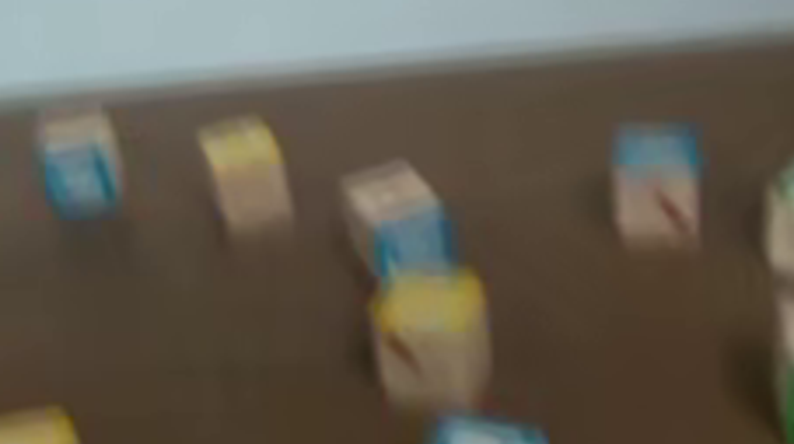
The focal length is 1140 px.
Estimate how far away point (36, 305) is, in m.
0.471
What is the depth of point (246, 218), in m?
0.506
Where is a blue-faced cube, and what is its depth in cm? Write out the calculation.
Pixel: (82, 166)
Endpoints: (80, 113), (80, 215)
Size in pixels = 215 - 113 = 102 px
Physical size ≈ 4.9 cm
Depth = focal length · physical size / size in pixels = 1140 · 4.9 / 102 = 54.8 cm
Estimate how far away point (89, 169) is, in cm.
53.2
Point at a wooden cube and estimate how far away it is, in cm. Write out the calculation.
Pixel: (431, 312)
Endpoints: (430, 274), (430, 407)
Size in pixels = 407 - 274 = 133 px
Physical size ≈ 4.5 cm
Depth = focal length · physical size / size in pixels = 1140 · 4.5 / 133 = 38.6 cm
